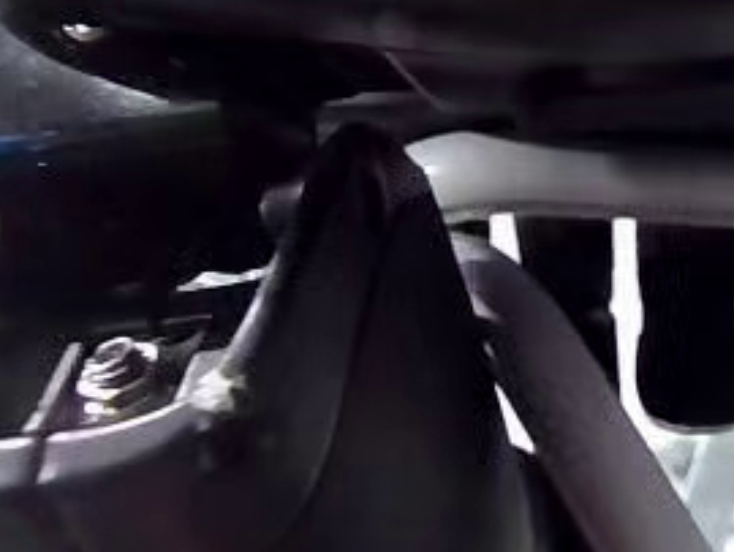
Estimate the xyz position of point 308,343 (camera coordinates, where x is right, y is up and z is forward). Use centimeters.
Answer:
(-0.4, -0.5, 5.6)

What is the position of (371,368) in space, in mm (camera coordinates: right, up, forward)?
(0, -7, 62)

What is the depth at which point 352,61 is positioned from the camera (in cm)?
6.5

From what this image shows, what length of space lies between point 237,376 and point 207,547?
1.1cm

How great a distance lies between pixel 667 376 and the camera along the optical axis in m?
0.117

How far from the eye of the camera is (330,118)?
0.069m

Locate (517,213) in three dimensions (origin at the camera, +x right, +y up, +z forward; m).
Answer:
(0.016, 0.007, 0.087)

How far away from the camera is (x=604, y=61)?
61 millimetres

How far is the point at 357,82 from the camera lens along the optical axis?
6.7cm

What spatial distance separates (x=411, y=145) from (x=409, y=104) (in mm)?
11

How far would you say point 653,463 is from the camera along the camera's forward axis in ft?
0.286

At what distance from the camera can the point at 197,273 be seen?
0.218ft

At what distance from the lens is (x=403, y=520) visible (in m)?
0.064

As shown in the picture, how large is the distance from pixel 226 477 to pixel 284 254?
1.5 centimetres

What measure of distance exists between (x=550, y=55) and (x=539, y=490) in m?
0.055

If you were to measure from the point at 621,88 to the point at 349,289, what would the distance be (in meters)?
0.029

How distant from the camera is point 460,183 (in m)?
0.084
